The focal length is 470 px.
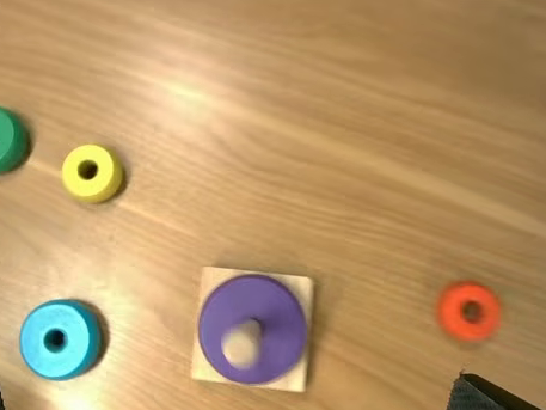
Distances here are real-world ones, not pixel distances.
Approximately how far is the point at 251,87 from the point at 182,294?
182 mm

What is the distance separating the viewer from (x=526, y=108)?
0.40m

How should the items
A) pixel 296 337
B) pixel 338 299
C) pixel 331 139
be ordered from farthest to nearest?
pixel 331 139, pixel 338 299, pixel 296 337

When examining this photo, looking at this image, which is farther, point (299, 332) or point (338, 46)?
point (338, 46)

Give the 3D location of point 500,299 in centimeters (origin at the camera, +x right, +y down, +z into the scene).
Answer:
(17.2, 7.3, 36.8)

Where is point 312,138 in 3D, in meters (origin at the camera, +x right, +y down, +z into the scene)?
(0.031, -0.054, 0.389)

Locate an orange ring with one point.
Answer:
(468, 331)

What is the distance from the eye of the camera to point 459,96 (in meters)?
0.40

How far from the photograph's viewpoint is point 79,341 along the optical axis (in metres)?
0.34

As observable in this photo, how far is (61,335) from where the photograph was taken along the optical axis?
0.35m

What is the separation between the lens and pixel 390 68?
402 millimetres

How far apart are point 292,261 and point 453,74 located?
203 millimetres

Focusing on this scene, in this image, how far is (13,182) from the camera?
378 mm

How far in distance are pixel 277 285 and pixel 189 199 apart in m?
0.11

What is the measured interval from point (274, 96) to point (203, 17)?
0.10m

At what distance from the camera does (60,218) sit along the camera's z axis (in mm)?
373

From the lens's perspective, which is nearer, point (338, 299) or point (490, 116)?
point (338, 299)

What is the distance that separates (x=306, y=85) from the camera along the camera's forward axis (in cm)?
39.8
